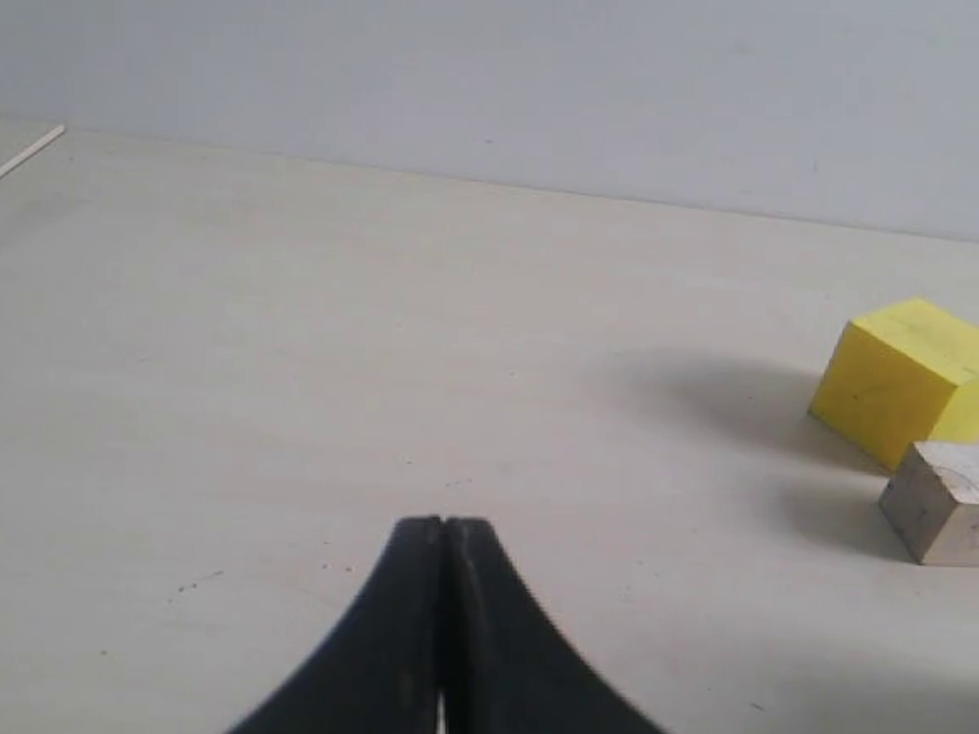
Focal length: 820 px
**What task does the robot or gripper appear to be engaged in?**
Possibly picking up or arranging blocks

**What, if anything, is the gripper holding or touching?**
The gripper does not appear to be holding or touching anything.

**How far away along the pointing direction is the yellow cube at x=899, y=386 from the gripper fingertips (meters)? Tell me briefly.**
About 0.267 meters, forward only.

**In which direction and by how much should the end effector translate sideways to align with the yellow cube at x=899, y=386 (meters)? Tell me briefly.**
For the yellow cube at x=899, y=386: 0.218 meters to the right.

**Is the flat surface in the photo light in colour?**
Yes, the surface is light in colour.

